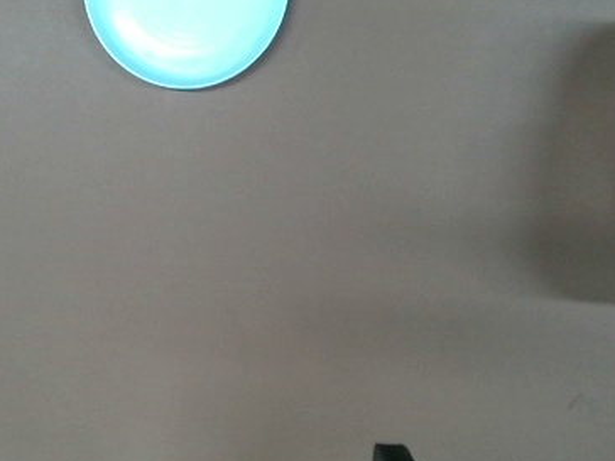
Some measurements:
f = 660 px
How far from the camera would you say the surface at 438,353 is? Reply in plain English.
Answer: The distance between the lens and the surface at 438,353 is 66.7 centimeters.
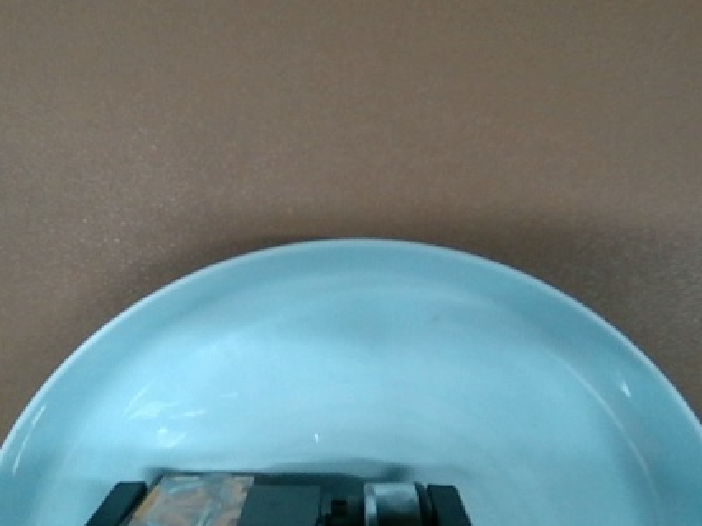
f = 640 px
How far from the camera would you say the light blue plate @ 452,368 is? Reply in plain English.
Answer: The distance between the lens and the light blue plate @ 452,368 is 15.4 centimeters.
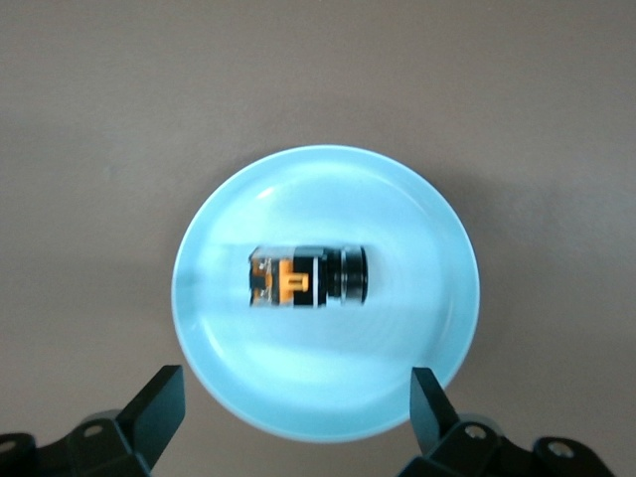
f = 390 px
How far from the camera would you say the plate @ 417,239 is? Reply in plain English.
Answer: The distance between the lens and the plate @ 417,239 is 23.5 centimeters.
